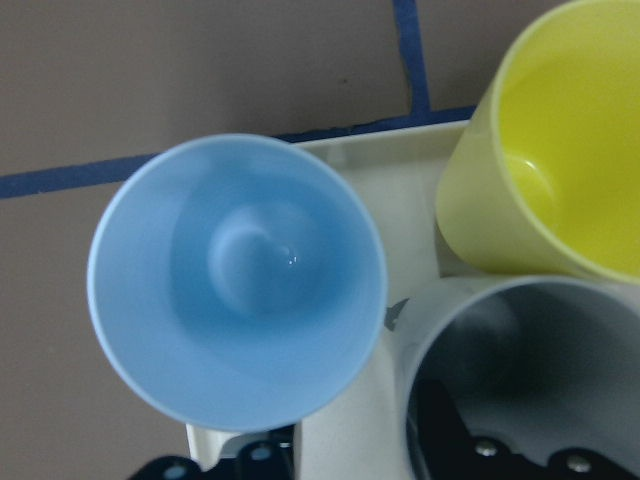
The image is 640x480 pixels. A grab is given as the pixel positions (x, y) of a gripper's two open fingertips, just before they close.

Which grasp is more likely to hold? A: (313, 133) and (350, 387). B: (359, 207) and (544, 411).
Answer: A

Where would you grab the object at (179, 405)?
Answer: [[273, 410], [321, 143]]

